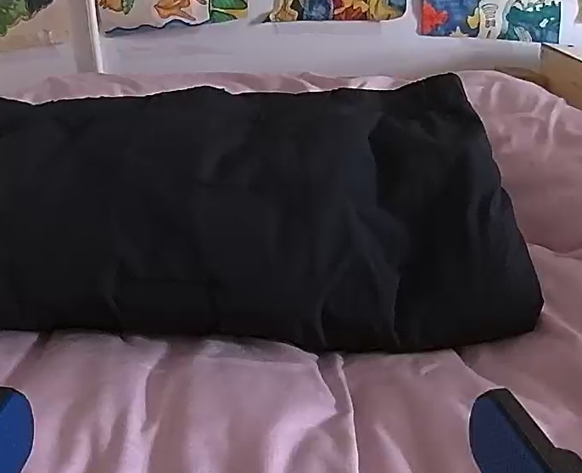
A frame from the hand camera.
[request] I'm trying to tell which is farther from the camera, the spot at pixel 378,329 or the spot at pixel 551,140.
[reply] The spot at pixel 551,140
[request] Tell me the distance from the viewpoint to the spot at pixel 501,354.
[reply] 29.8 centimetres
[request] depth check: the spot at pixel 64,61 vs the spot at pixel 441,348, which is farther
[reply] The spot at pixel 64,61
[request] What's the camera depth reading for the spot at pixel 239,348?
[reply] 31.5 centimetres
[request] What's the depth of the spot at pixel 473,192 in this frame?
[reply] 33.4 centimetres
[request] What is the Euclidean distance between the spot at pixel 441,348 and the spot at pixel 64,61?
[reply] 82.3 centimetres
